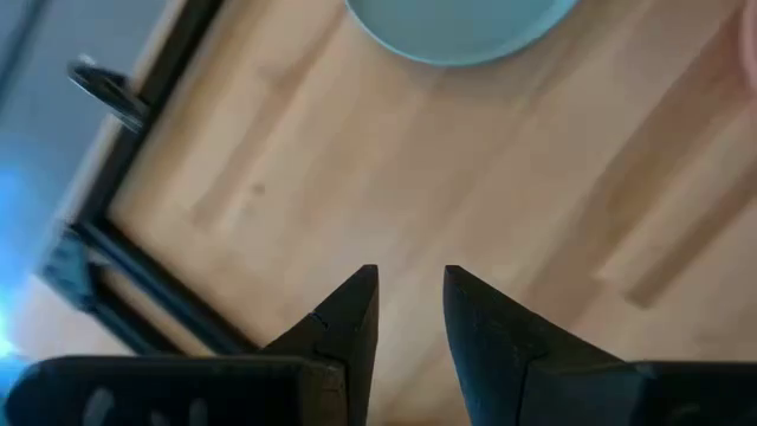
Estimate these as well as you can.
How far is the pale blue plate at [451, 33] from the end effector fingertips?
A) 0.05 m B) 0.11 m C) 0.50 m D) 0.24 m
D
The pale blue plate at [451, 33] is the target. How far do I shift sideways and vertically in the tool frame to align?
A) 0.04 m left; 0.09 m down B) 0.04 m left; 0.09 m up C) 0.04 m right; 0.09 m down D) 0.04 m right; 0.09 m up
D
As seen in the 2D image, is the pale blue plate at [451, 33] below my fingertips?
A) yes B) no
B
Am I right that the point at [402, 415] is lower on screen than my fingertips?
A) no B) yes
B
